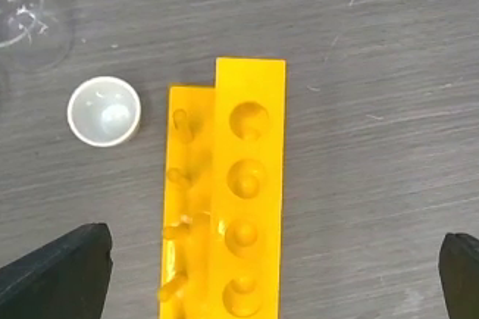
If you stretched a string from the small white round dish @ (102, 110) straight to the long yellow plastic tube rack @ (229, 266), how long would it be?
Answer:
About 15.9 cm
What would you say the width of the small white round dish @ (102, 110) is?
Answer:
About 4.6 cm
